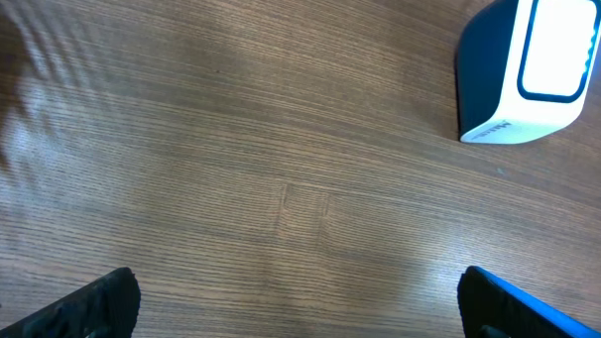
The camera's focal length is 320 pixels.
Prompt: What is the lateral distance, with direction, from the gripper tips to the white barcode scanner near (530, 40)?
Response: right: 177 mm

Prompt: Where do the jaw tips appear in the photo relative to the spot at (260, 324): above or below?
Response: above

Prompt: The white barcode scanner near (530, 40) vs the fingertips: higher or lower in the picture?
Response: higher

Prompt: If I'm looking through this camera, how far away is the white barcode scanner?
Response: 245 mm

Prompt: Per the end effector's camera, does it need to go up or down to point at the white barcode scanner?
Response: up

